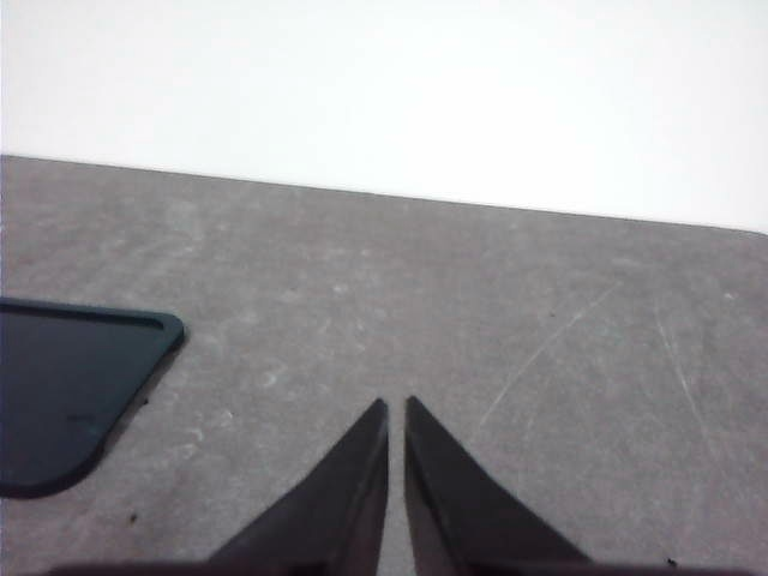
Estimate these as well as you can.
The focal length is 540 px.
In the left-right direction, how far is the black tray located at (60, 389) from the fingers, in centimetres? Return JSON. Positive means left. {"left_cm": 19.8}
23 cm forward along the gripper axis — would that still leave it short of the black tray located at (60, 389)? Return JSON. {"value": false}
